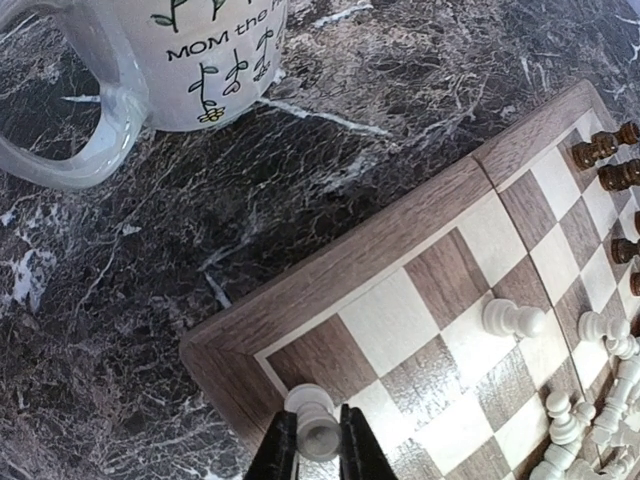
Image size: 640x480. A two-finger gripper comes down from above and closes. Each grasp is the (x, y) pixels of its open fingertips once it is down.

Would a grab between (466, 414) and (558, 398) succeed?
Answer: No

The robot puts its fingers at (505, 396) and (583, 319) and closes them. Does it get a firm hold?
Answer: No

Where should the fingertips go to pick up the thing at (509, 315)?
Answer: [[448, 360], [543, 278]]

